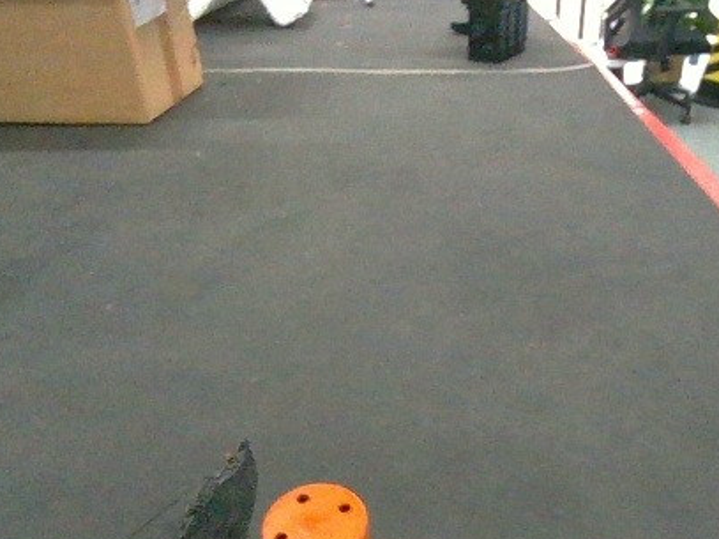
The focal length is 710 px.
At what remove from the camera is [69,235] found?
79.6 cm

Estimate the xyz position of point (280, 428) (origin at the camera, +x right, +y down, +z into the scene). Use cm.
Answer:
(-5.3, 10.8, 48.4)

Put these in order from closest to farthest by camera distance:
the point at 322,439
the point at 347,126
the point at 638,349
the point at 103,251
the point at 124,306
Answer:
the point at 322,439, the point at 638,349, the point at 124,306, the point at 103,251, the point at 347,126

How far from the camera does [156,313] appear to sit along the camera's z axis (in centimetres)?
63.6

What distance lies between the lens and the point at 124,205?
2.830ft

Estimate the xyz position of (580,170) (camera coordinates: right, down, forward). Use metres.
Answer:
(0.288, -0.130, 0.911)

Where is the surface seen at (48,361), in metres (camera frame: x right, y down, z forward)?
(-0.238, 0.072, 0.579)

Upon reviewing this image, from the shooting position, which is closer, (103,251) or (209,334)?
(209,334)

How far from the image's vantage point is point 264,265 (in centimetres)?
70.9

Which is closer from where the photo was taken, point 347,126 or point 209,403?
point 209,403

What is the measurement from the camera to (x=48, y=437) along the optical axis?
19.51 inches

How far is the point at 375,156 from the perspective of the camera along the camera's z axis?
98.6cm

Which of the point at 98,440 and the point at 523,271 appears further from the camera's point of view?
the point at 523,271

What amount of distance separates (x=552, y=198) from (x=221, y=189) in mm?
398

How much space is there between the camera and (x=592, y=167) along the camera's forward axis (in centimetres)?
92.2

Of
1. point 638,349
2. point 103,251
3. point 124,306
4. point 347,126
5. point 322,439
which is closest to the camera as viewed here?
point 322,439

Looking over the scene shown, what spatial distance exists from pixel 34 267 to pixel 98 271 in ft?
0.21

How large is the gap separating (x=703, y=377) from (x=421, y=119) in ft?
2.36

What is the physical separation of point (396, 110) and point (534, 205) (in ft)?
1.40

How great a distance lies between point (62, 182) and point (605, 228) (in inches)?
25.98

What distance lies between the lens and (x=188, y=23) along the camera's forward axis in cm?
129.7

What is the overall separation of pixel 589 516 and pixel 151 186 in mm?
697

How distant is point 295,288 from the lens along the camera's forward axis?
664 mm
